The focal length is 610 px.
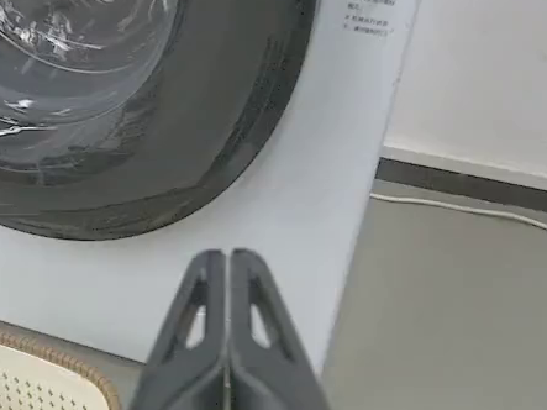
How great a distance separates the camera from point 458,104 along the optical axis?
0.99 meters

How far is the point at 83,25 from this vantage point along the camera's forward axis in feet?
1.64

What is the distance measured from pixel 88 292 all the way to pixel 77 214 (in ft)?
0.49

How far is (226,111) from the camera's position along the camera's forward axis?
418 mm

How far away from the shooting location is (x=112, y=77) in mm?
512

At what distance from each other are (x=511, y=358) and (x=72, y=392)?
0.55 metres

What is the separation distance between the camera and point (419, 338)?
0.81 m

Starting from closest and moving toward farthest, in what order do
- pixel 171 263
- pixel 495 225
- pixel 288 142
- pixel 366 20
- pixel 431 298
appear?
pixel 366 20 → pixel 288 142 → pixel 171 263 → pixel 431 298 → pixel 495 225

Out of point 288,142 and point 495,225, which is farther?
point 495,225

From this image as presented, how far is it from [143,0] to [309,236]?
0.23 m

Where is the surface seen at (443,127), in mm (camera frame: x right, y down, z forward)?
(272, -124, 1016)

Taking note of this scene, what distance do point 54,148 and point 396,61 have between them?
10.85 inches

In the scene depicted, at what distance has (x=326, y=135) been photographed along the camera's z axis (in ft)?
1.50

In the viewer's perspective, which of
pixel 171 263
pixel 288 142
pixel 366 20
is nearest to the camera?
pixel 366 20

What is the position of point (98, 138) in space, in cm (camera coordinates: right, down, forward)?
(-13.9, -5.3, 47.5)

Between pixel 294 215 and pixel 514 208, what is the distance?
67.1 cm

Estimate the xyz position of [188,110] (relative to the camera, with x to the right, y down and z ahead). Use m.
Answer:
(-0.061, -0.067, 0.432)

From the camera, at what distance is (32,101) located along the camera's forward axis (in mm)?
532

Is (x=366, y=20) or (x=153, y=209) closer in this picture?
(x=366, y=20)

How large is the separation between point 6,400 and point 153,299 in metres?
0.17

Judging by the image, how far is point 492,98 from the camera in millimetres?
970

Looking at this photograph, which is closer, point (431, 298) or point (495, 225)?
point (431, 298)

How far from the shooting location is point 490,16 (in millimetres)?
903
